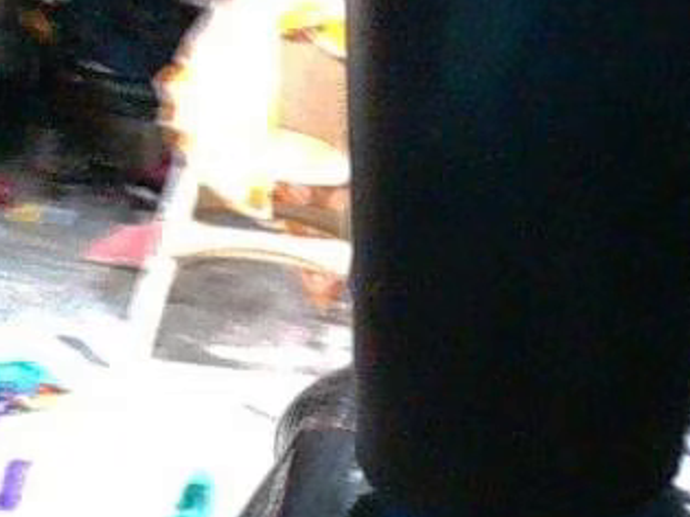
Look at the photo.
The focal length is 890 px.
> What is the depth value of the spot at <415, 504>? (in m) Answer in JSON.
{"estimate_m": 0.060}
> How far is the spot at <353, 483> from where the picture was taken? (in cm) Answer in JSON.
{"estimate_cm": 6.4}
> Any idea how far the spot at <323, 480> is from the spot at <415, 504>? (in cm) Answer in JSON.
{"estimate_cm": 0.9}
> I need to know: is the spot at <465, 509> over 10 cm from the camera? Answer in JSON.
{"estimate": false}
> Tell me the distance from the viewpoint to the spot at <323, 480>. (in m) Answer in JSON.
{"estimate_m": 0.066}
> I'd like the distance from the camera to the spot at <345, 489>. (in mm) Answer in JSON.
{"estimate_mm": 64}
